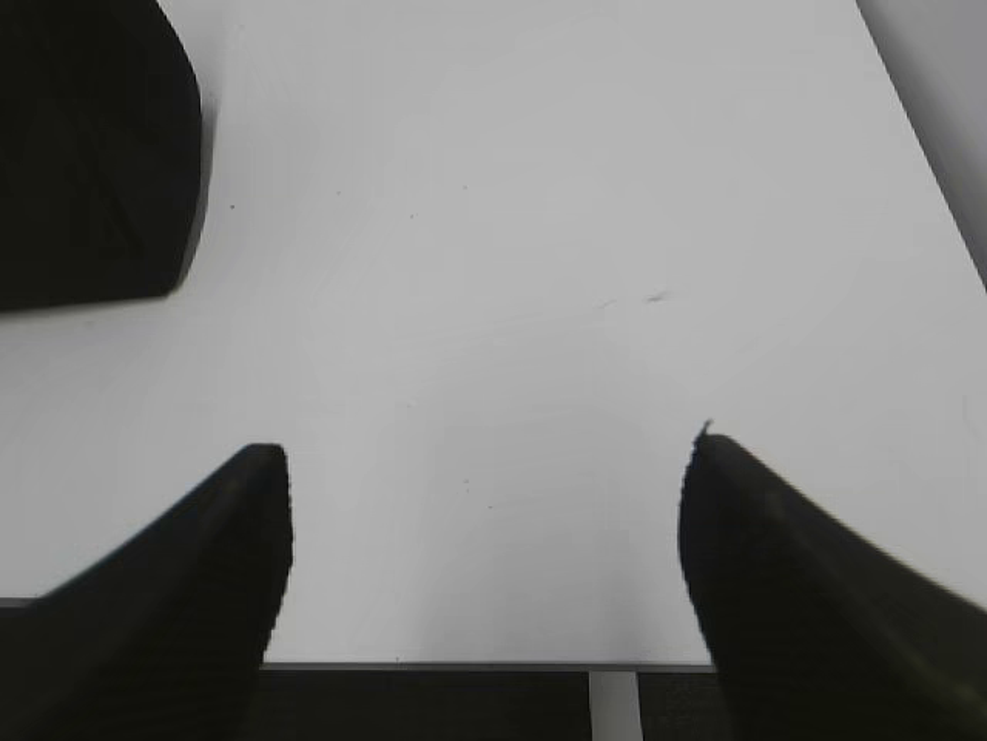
(1) How far should the fingers shift up or down, in the wrist frame, to be in line with the bag at <93, 147>? I need it in millimetres.
Solution: up by 14
(2) left/right distance from the fingertips to the bag at <93, 147>
I need it in millimetres.
Solution: left by 164
(3) Tell me the along-axis distance from the gripper's tips to the bag at <93, 147>. I need it in millimetres. Number only.
Solution: 235
